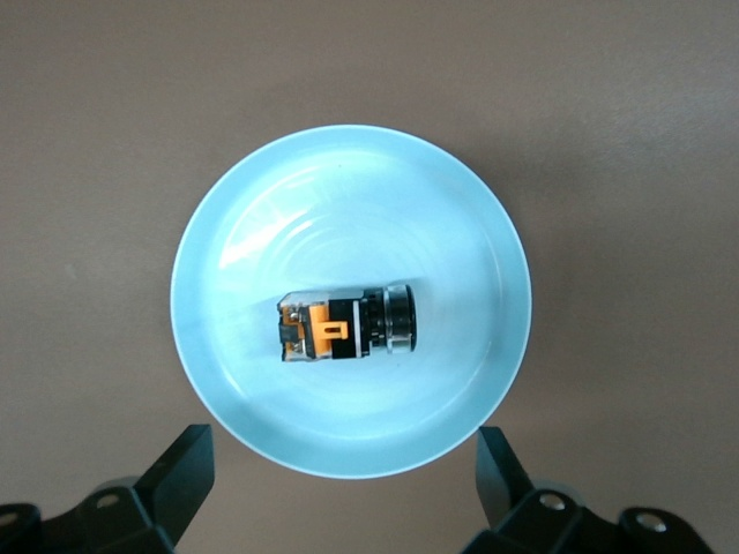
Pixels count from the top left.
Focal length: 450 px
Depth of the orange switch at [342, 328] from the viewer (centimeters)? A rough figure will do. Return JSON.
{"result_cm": 21}
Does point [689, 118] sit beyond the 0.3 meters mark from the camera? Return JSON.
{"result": false}
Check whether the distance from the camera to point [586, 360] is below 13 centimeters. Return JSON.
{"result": false}
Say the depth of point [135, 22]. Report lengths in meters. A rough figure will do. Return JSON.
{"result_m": 0.23}
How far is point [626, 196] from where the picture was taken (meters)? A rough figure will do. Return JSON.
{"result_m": 0.24}
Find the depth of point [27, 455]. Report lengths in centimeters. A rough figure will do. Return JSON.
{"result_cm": 26}
